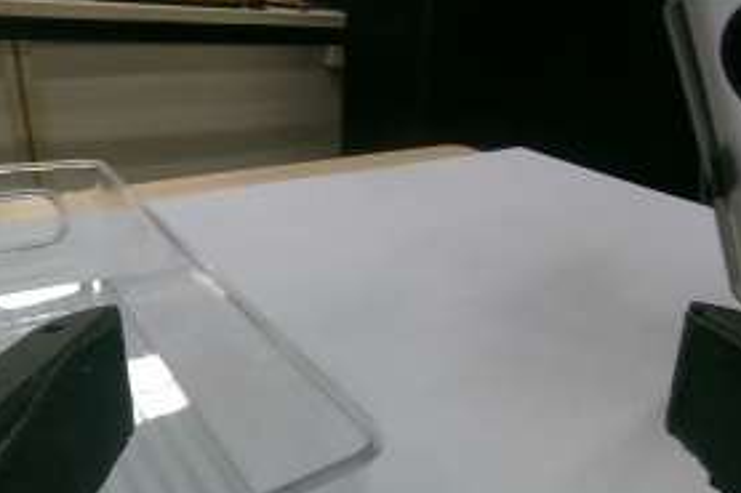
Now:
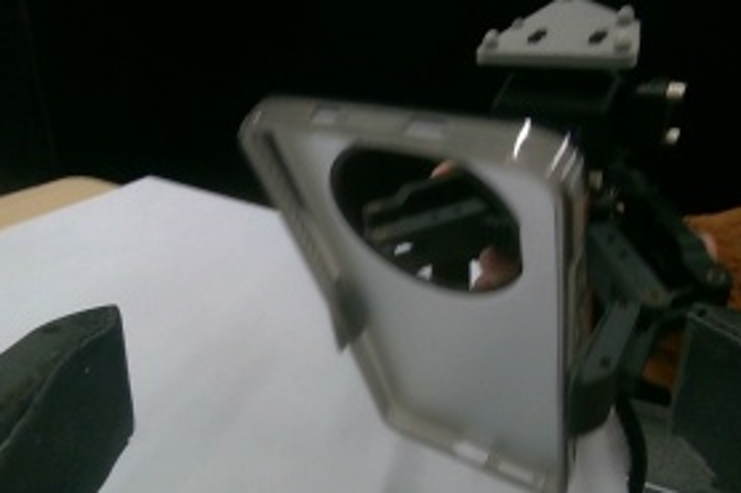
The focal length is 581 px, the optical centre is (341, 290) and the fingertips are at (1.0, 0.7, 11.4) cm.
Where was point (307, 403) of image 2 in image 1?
[651, 302]
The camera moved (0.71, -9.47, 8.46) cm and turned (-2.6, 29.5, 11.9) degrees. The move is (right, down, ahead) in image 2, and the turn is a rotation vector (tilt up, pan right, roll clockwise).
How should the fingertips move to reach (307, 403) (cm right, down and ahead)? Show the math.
Match in image 1: (651, 302)
Lens distortion: small
With the camera's turn undone = (651, 302) rotated by (2.6, -29.5, -11.9) degrees = (323, 248)
Disparity in y = 248 − 403 = -155 px
Pixels from centre = 248 − 290 = -42 px
Depth = (focal length × move down − pixels from centre × move ahead) / disparity = (581 × (-9.47) − (-42) × 8.46) / (-155) = (-5502.07 − (-355.32)) / (-155) = -5146.75 / (-155) = 33.2 cm
Right of the camera = (x − centre x) × depth / focal length = (307 − 341) × 33.2 / 581 = -1.9 cm
Down from the camera = (y − centre y) × depth / focal length = (403 − 290) × 33.2 / 581 = 6.5 cm
From the fingertips = (right, down, depth) − fingertips = (-1.9, 6.5, 33.2) − (1.0, 0.7, 11.4) = (-2.9, 5.8, 21.8) cm
Between the fingers? no
